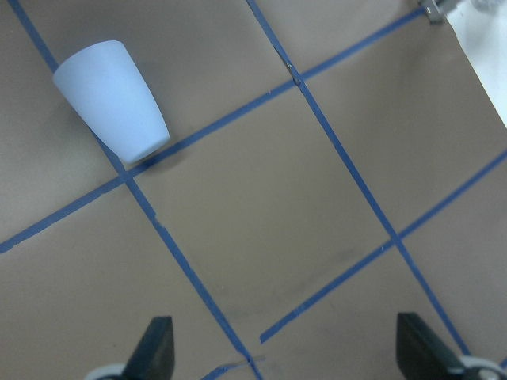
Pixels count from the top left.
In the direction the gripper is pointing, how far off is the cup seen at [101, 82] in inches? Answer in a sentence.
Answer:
The along-axis distance from the fingertips to the cup seen at [101, 82] works out to 7.9 inches.
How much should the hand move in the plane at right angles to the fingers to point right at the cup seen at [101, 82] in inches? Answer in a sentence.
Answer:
Aligning the claw with the cup seen at [101, 82] in the gripper frame takes 6.3 inches left and 5.6 inches up.
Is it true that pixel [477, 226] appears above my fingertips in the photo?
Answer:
Yes.
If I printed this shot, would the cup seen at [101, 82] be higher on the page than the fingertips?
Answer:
Yes.
